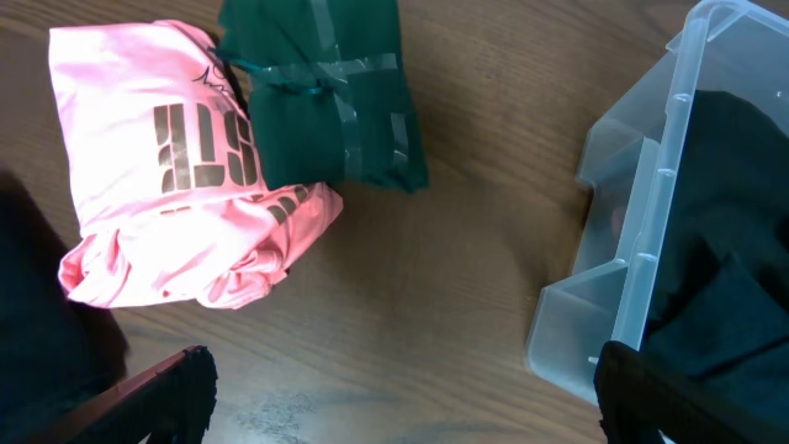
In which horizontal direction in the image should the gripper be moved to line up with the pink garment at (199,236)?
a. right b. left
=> b
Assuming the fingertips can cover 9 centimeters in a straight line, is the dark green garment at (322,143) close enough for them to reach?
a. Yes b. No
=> b
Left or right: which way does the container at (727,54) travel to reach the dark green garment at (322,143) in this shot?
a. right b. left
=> b
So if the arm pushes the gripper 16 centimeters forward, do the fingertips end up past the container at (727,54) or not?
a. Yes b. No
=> b
